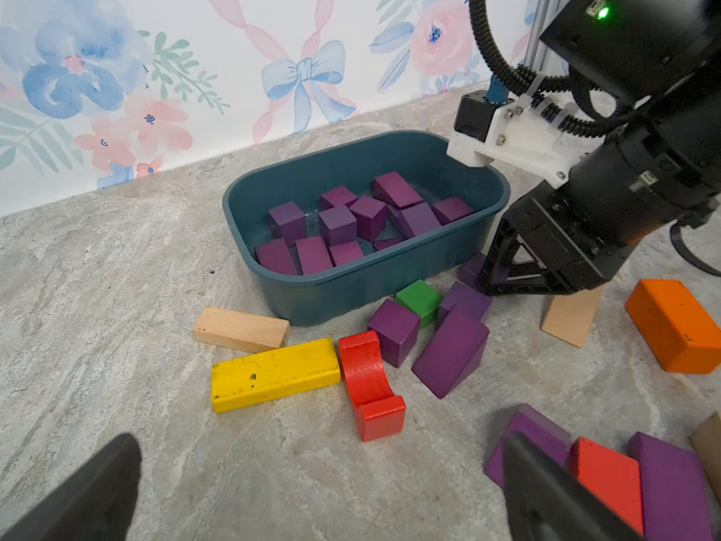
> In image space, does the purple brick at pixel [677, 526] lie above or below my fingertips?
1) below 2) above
1
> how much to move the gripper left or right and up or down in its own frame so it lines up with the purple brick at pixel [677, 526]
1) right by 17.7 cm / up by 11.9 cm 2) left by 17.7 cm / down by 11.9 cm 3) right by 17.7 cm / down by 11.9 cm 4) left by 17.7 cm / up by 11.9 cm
3
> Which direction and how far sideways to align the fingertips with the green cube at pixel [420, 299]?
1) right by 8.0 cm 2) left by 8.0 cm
1
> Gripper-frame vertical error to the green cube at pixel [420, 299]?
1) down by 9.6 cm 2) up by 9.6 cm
1
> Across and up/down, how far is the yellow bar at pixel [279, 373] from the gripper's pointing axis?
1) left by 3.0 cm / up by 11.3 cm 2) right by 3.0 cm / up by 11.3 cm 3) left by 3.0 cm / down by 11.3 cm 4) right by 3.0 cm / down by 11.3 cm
3
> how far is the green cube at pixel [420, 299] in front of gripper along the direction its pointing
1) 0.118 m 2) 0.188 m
2
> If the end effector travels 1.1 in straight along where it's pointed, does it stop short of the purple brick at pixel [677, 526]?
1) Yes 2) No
1
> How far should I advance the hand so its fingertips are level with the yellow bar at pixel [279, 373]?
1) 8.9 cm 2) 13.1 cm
2
